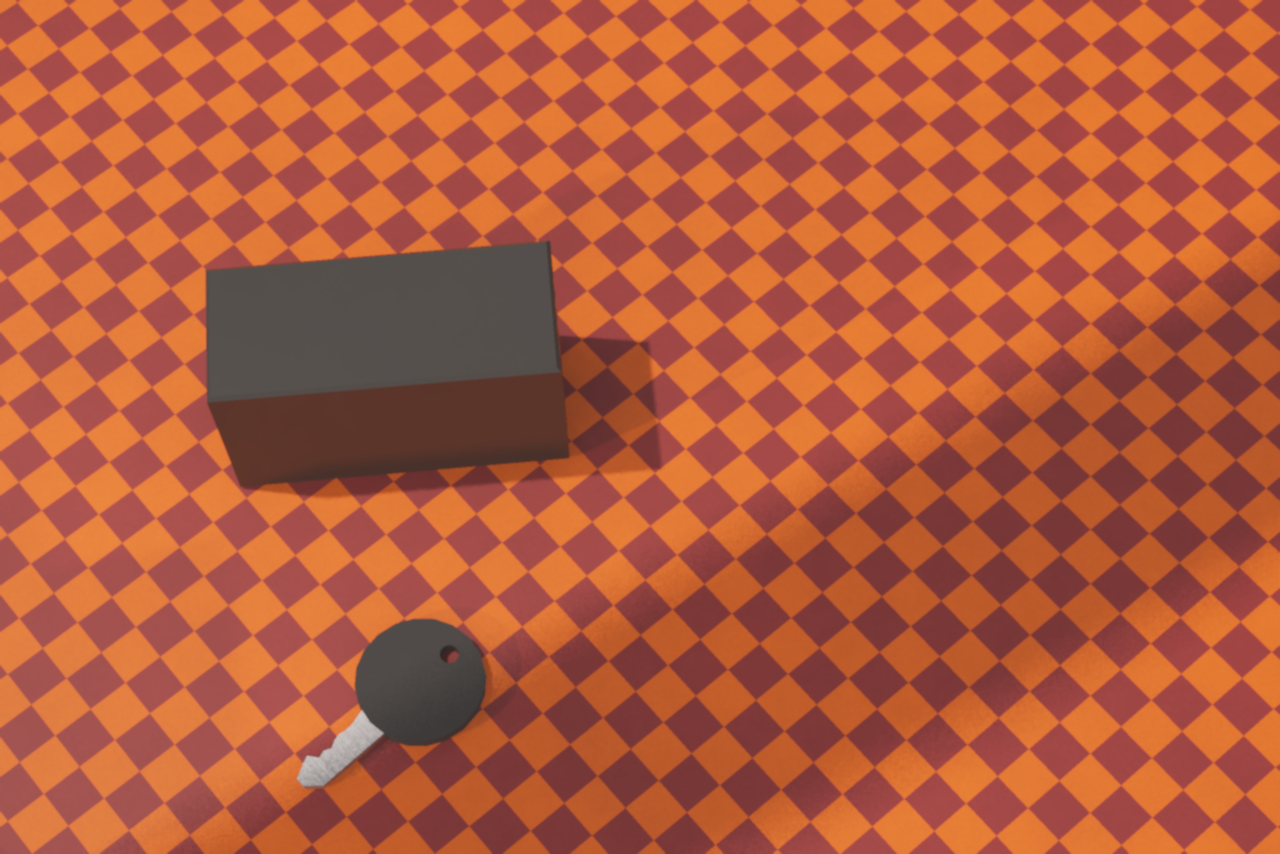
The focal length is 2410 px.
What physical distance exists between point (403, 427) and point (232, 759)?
7.7cm

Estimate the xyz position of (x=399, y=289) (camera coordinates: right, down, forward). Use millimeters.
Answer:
(-49, -28, 495)

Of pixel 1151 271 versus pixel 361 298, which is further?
pixel 1151 271

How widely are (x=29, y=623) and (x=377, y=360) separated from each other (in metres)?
0.097

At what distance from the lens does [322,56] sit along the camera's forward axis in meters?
0.571

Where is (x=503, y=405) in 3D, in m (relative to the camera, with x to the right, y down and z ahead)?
(-0.028, -0.004, 0.498)

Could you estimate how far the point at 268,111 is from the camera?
56.5 cm

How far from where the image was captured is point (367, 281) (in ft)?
1.626

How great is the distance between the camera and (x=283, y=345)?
0.489m

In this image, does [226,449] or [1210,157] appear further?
[1210,157]

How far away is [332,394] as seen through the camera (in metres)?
0.487

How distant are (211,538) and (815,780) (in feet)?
0.457

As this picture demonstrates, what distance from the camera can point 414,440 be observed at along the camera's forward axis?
509 millimetres

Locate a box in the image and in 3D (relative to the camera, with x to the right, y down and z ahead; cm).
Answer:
(386, 363), at (-5.1, -1.3, 48.7)

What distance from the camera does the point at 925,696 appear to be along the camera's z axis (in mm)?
499

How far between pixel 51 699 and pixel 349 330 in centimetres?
10.0

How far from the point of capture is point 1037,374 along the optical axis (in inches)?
20.93
